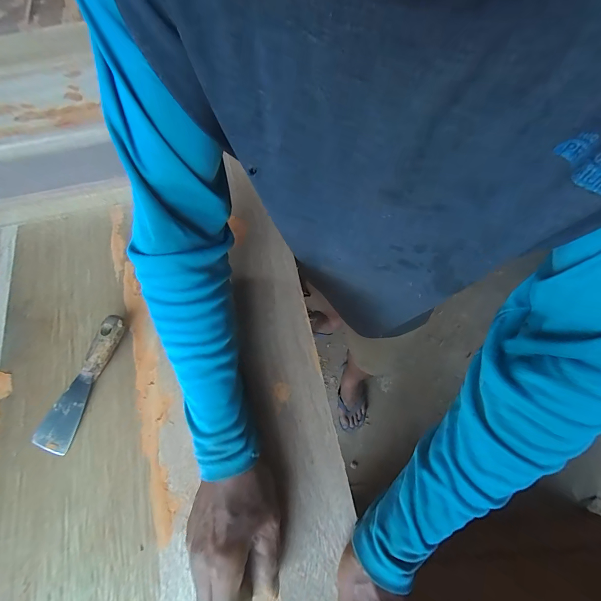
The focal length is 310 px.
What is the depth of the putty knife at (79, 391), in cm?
37.7
